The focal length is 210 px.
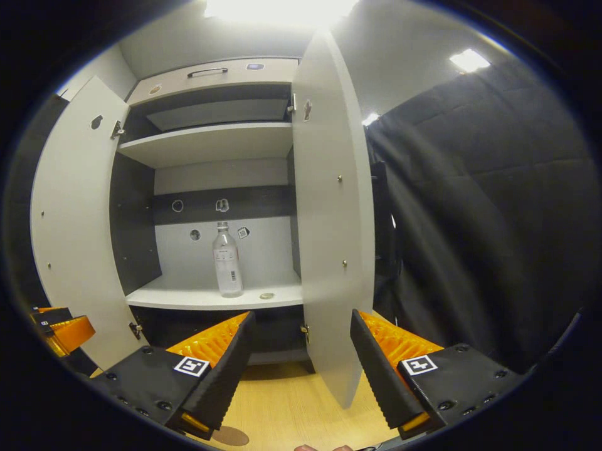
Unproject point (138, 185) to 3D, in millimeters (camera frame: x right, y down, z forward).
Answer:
(-577, -167, 522)

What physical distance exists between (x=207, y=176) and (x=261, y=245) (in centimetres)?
36.8

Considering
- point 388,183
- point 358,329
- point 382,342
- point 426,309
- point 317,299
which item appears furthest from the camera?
point 388,183

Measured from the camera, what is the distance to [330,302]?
0.277 m

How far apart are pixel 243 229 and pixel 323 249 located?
50.7 cm

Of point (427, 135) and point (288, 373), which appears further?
point (427, 135)

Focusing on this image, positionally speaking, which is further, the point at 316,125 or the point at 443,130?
the point at 443,130

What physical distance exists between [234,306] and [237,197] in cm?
44.8

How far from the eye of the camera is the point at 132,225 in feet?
1.640

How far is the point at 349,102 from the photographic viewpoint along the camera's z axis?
0.172m

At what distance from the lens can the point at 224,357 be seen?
7.7 centimetres

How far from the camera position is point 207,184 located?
0.694 metres

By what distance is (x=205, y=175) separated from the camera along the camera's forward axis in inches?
27.11

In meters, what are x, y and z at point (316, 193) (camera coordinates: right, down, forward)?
(0.024, -0.056, 0.301)

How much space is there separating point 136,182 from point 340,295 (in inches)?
28.88

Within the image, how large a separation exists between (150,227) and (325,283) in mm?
713

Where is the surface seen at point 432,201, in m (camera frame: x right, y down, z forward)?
(0.603, -0.130, 0.775)

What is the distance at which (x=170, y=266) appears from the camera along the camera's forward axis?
2.185 ft

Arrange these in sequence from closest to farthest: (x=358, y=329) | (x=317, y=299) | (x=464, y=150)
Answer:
1. (x=358, y=329)
2. (x=317, y=299)
3. (x=464, y=150)

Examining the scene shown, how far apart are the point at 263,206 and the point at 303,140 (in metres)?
0.427

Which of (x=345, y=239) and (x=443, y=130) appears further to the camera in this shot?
(x=443, y=130)

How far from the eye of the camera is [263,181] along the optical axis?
74.6cm

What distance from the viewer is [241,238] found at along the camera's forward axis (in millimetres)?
730
